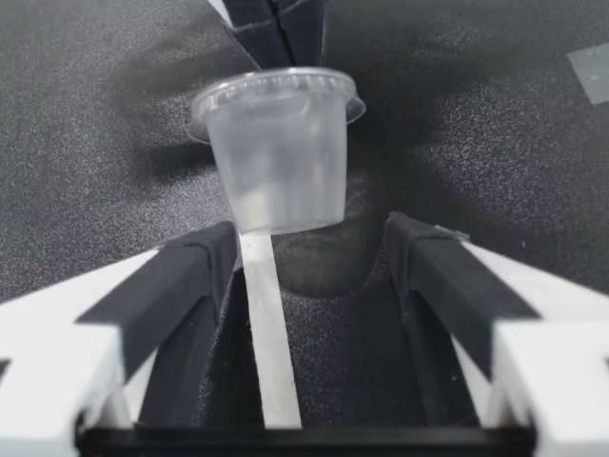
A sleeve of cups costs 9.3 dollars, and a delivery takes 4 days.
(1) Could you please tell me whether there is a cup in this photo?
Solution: Yes, there is.
(2) Find the distance between the surface at (473, 216) and the camera. Give it in centimetres. Just the number.
Solution: 16.3
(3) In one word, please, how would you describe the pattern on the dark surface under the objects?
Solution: Speckled
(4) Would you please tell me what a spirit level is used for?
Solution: A spirit level is used to check whether a surface is perfectly horizontal or vertical.
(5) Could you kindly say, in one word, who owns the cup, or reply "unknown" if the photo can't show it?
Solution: Unknown
(6) Okay, the surface at (407, 135) versus the cup at pixel (276, 151): which one's closer to the camera?
Solution: cup at pixel (276, 151)
(7) Depth-wise, how much farther is the surface at (473, 62) than the surface at (245, 84) in centimetres? Just the number.
Solution: 5.6
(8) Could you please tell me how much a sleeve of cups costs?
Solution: A sleeve of cups costs 9.3 dollars.
